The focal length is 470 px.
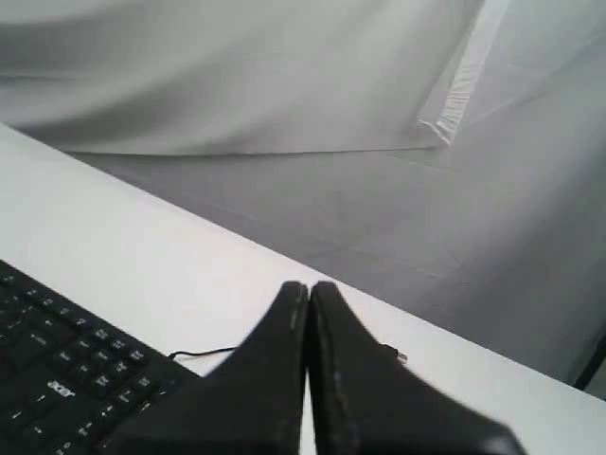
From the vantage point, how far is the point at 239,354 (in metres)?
0.08

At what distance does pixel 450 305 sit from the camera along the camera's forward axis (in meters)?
0.95

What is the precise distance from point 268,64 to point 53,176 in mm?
404

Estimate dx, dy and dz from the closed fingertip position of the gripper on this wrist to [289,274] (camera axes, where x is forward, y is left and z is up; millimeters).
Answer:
(537, 20, -59)

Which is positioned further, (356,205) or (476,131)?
(356,205)

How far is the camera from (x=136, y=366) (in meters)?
0.39

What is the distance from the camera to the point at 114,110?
3.138 ft

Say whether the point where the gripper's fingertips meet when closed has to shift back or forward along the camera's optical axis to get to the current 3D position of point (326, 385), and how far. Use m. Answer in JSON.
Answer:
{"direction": "back", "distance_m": 0.050}

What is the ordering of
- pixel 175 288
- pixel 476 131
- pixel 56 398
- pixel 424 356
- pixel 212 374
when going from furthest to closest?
pixel 476 131 > pixel 424 356 > pixel 175 288 > pixel 56 398 > pixel 212 374

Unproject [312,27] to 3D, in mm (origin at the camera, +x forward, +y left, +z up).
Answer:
(806, -18, 312)

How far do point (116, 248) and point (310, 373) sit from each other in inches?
20.46

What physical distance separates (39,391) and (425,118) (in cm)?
69.7

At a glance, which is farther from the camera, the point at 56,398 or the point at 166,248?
the point at 166,248

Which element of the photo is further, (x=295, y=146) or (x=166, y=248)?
(x=295, y=146)

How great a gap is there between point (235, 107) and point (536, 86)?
0.53 meters

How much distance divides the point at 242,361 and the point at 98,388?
32.9cm

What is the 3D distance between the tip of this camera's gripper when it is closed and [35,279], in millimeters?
443

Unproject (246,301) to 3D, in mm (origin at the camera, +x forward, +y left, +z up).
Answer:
(560, 67, -112)

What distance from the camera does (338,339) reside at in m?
0.08

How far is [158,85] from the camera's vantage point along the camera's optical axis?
0.91m

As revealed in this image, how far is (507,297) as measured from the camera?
914 millimetres

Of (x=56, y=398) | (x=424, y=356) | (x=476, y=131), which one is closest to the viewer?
(x=56, y=398)

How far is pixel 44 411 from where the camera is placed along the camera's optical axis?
0.32m

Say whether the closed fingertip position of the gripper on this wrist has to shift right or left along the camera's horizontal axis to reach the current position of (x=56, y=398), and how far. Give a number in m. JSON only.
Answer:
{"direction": "left", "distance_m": 0.176}

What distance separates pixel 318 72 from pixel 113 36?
0.40m

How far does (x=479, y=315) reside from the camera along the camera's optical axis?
941 mm

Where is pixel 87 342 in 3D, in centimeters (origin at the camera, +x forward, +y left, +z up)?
(39.1, 17.8, -11.1)
